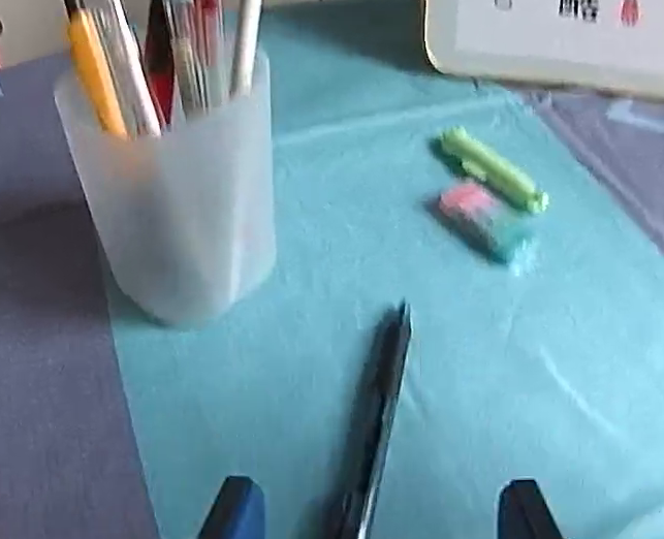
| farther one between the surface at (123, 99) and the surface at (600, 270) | The surface at (600, 270) |
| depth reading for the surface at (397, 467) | 21.1 centimetres |
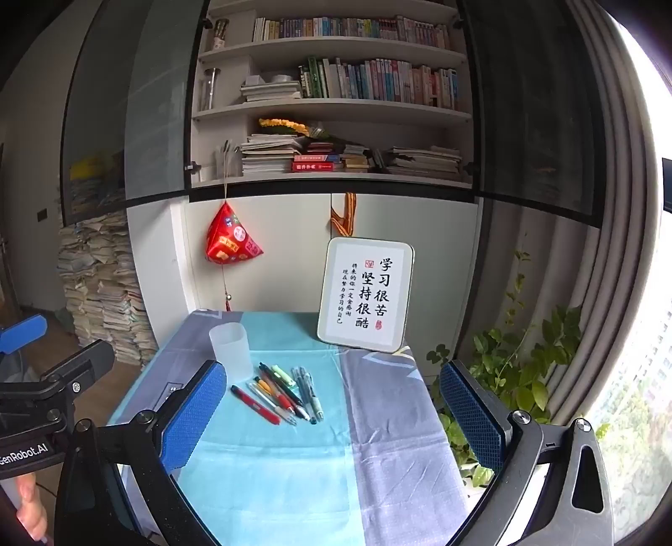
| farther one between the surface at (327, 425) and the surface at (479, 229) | The surface at (479, 229) |
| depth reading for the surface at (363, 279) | 56.6 centimetres |
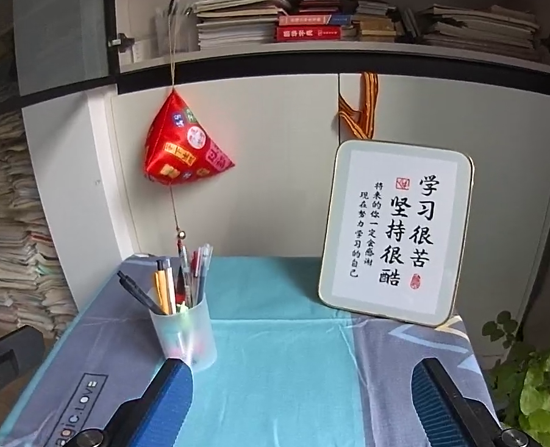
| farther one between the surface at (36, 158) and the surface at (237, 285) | The surface at (36, 158) |
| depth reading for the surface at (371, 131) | 74.6 centimetres |
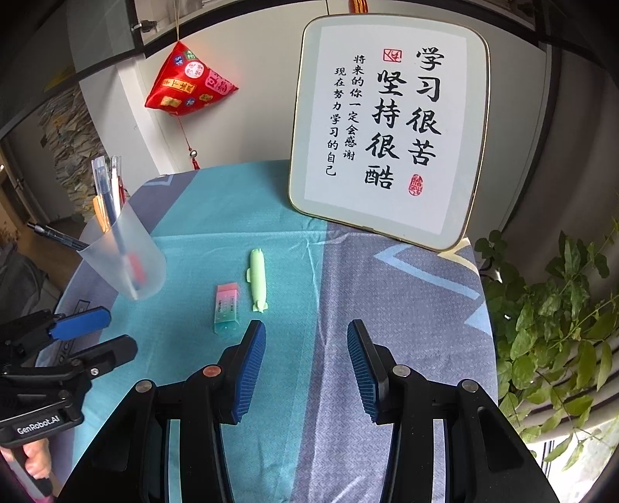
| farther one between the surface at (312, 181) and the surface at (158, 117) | The surface at (158, 117) |
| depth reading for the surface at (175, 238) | 27.9 centimetres |
